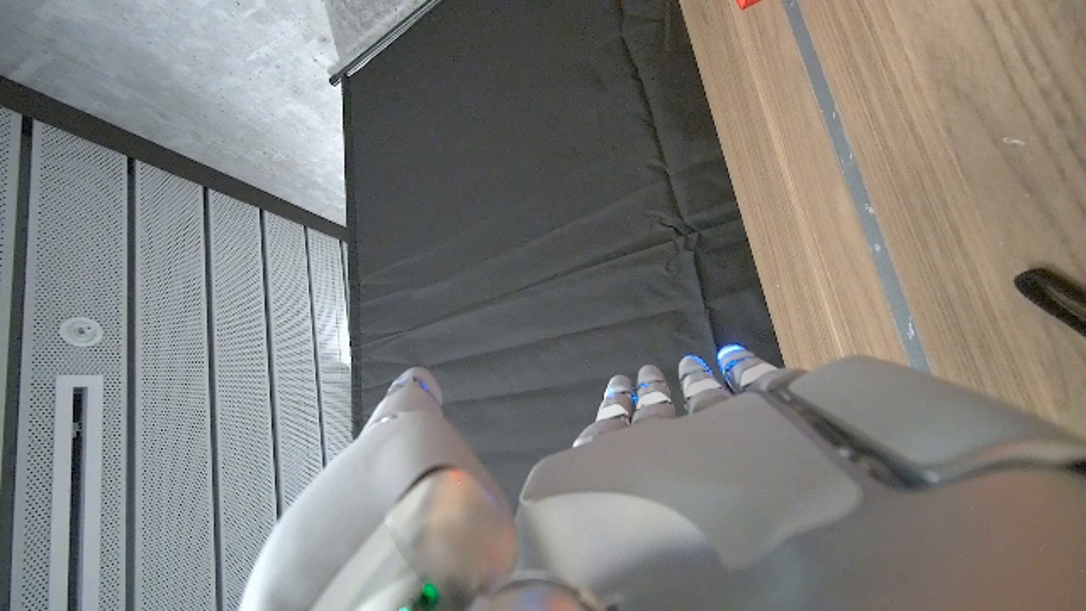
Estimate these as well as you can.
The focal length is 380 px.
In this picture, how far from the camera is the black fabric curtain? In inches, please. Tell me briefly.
From the lens, the black fabric curtain is about 29.2 inches away.
